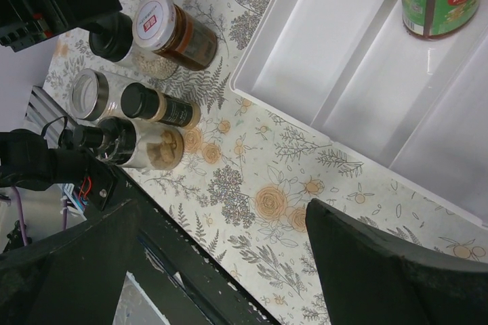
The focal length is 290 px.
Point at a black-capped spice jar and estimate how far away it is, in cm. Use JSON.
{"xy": [149, 105], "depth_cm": 33.3}
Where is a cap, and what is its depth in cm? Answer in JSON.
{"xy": [155, 17], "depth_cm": 32.9}
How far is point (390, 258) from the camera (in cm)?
7.3
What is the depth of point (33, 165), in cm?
43.9
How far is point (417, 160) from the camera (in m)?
0.263
